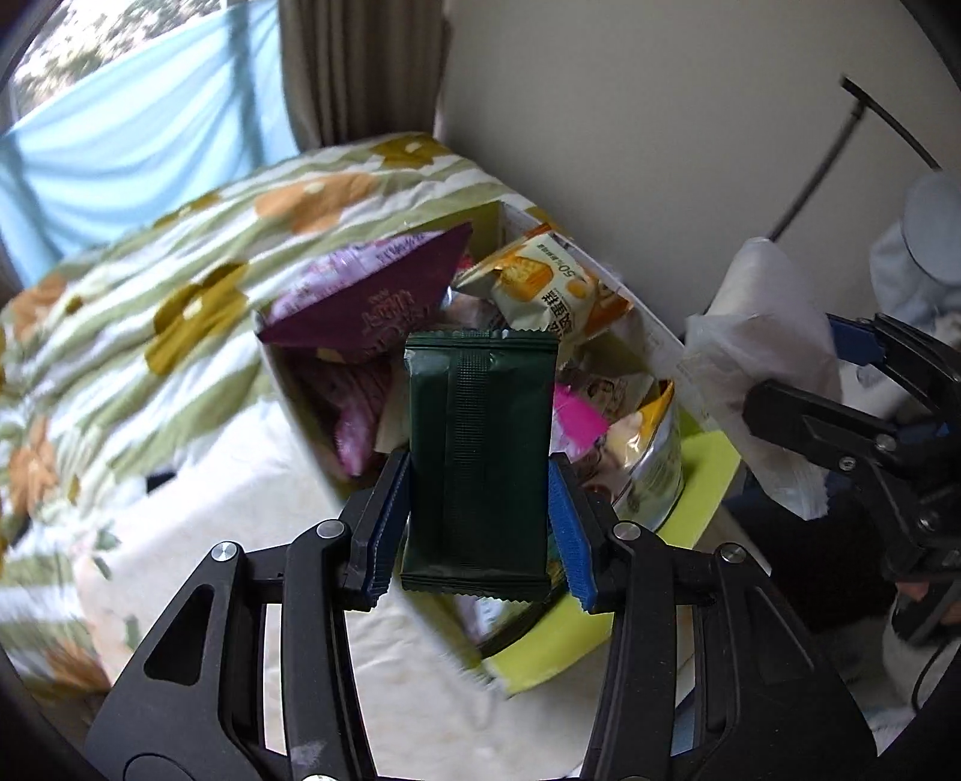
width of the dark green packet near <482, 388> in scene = 0.042 m
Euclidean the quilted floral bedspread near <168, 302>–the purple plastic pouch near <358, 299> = 0.697 m
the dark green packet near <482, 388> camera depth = 0.113 m
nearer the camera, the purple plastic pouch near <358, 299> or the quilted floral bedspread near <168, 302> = the purple plastic pouch
